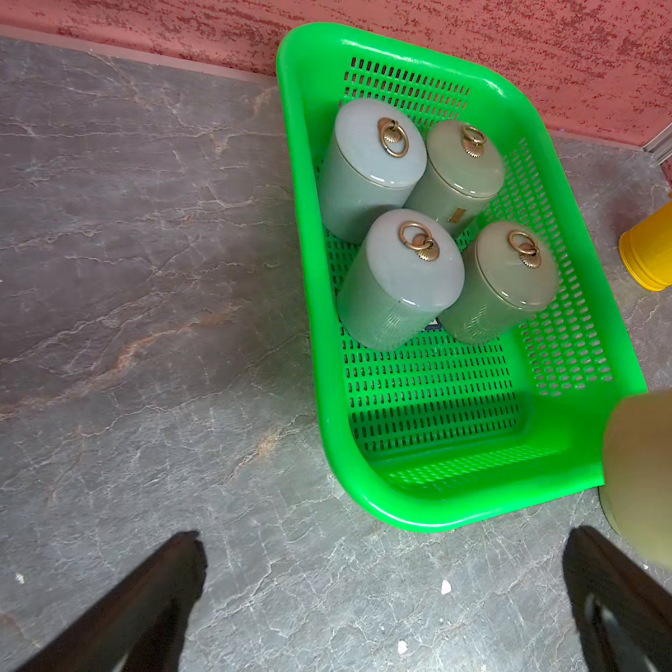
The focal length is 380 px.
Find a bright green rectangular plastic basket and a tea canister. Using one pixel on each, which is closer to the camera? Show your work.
Bright green rectangular plastic basket: at (461, 432), depth ≈ 33.6 cm
Tea canister: at (405, 276), depth ≈ 25.8 cm
Depths: 25.8 < 33.6
Answer: tea canister
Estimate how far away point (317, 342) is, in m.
0.213
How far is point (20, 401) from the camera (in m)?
0.234
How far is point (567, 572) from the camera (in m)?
0.097
